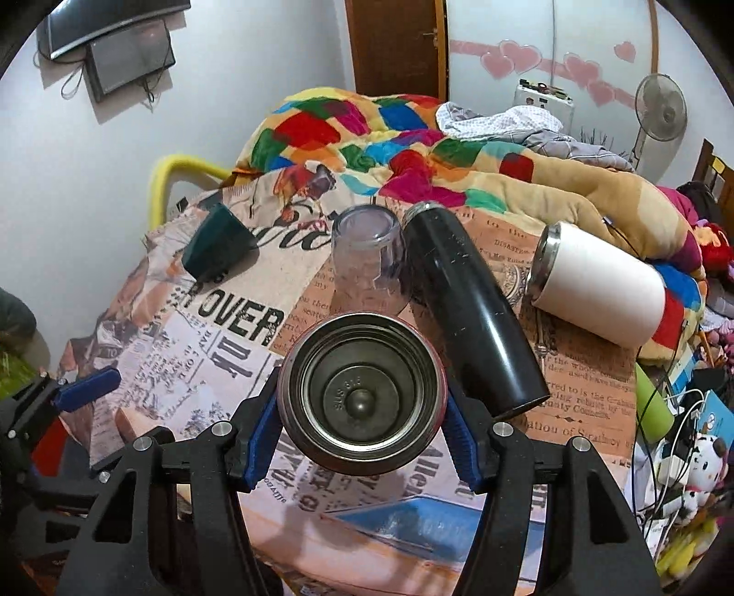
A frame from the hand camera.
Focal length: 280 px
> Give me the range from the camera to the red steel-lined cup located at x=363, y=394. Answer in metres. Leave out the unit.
0.095
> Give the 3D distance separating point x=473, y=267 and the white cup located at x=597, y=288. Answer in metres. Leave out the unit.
0.111
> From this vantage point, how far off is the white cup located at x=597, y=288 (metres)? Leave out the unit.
0.168
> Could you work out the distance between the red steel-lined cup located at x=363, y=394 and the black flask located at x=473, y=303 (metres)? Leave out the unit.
0.126
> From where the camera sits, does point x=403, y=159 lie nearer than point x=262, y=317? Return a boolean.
False
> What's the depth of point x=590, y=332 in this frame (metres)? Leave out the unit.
0.200
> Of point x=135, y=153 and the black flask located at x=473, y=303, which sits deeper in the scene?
point x=135, y=153
